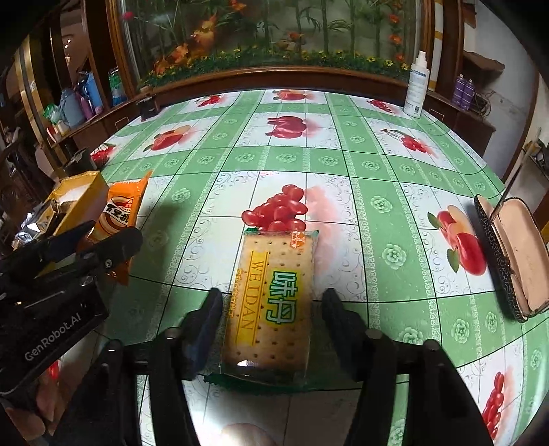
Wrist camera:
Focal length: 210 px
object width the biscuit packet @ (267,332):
2 inches
